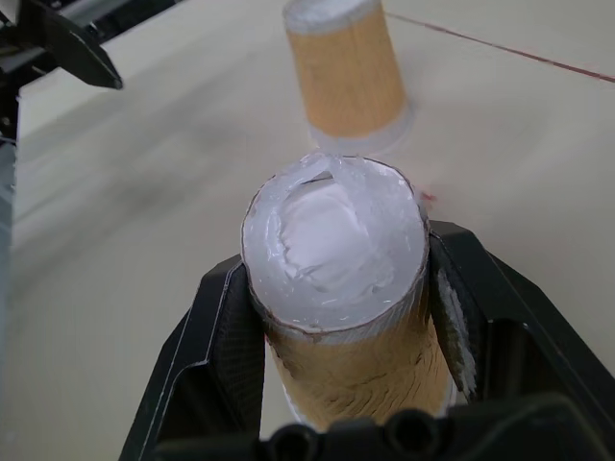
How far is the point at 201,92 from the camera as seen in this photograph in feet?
1.168

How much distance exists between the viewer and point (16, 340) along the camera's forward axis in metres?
0.212

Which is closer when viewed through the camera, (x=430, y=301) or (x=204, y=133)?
(x=430, y=301)

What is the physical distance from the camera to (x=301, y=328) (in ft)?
0.243

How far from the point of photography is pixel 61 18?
19.3cm

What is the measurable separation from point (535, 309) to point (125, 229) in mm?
248

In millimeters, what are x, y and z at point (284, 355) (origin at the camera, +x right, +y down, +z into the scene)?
(-4, 29, 87)

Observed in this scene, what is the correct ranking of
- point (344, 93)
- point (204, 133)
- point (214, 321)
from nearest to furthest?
point (214, 321) < point (344, 93) < point (204, 133)

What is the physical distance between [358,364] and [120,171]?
279 mm

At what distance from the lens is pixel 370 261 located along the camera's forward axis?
78mm

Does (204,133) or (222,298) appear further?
(204,133)

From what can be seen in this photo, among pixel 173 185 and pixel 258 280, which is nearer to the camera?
pixel 258 280

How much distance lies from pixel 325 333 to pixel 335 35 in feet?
0.550

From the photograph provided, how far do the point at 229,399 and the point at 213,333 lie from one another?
0.012m

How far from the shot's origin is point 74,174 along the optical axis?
311 millimetres

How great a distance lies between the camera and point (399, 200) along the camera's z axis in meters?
0.086

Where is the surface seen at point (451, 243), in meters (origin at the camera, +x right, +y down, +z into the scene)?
(0.030, 0.003, 0.077)

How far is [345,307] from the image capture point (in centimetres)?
7.4

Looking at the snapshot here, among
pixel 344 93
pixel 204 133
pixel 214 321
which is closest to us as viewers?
pixel 214 321

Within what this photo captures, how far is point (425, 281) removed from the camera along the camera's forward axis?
0.078 meters

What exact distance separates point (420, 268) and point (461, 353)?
0.057 ft

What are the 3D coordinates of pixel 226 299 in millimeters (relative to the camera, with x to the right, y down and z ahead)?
(-15, 14, 76)
